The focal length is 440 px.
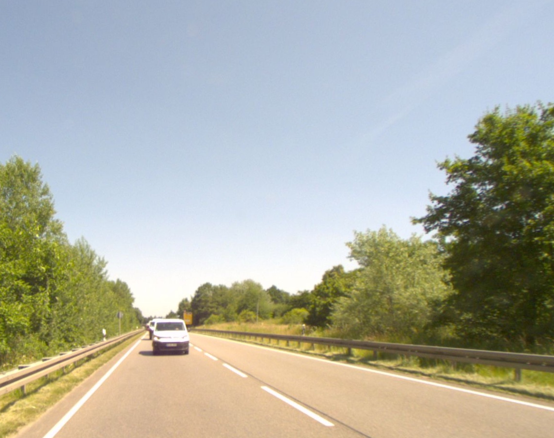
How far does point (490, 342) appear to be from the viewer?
56.3 feet

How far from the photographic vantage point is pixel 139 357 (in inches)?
782

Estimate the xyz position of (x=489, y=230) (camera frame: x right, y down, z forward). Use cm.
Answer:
(632, 60, 1664)

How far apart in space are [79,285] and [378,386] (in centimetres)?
1747

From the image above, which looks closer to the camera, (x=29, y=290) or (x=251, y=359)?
(x=251, y=359)

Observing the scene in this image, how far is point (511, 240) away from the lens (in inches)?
669

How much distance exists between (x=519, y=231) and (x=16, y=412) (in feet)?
53.1

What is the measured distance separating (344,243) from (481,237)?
9.66 m

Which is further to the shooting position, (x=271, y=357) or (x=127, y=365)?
(x=271, y=357)

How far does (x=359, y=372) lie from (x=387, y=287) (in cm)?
1189

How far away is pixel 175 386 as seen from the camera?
10.2 m

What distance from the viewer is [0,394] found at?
18.3 ft

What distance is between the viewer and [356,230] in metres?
25.9

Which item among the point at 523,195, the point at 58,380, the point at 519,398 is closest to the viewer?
the point at 519,398

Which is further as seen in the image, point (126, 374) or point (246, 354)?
point (246, 354)

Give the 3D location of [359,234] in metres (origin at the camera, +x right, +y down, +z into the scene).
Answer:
(3.89, 0.97, 25.51)

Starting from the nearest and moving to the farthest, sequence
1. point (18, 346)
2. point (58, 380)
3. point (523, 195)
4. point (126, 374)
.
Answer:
point (58, 380) → point (126, 374) → point (18, 346) → point (523, 195)

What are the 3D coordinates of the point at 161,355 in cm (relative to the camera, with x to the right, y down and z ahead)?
(-558, 646, 2028)

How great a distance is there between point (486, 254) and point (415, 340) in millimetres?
4443

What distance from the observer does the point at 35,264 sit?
19.4 m

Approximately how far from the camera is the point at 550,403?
8.68 metres

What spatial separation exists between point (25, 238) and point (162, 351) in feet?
29.2

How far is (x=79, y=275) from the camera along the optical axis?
77.4 ft
